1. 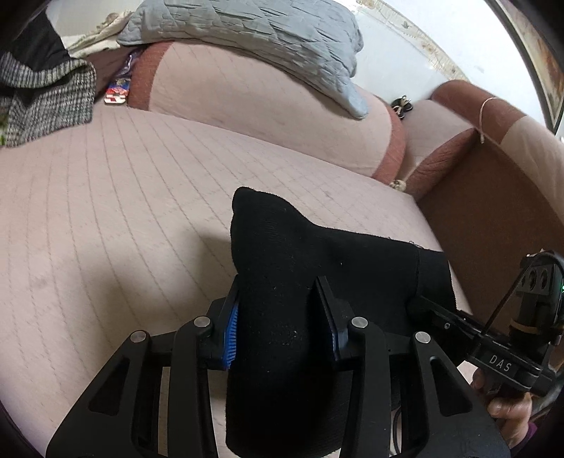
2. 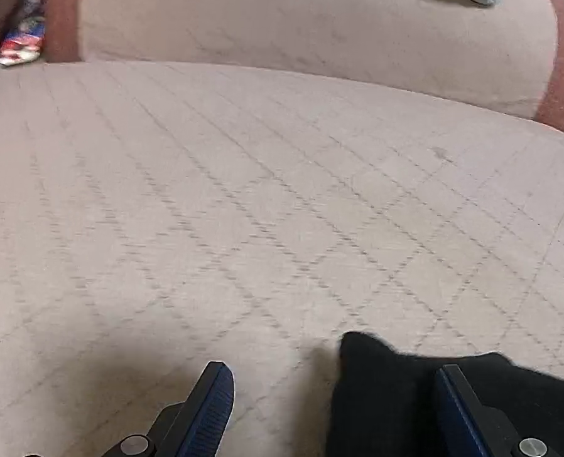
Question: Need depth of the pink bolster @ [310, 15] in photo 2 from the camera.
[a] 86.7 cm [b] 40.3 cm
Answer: [b]

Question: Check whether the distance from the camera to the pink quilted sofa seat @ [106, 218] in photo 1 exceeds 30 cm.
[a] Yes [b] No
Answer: [b]

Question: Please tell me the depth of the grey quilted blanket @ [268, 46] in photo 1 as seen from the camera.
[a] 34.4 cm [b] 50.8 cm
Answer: [a]

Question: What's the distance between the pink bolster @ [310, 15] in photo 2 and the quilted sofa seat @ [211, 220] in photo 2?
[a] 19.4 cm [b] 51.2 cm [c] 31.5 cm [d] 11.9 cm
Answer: [c]

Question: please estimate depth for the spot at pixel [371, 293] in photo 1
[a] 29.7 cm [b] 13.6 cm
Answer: [b]

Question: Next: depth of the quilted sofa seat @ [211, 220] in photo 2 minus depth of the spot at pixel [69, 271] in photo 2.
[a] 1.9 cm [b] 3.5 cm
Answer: [b]

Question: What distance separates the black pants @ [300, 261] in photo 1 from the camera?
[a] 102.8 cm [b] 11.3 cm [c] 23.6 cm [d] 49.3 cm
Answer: [b]

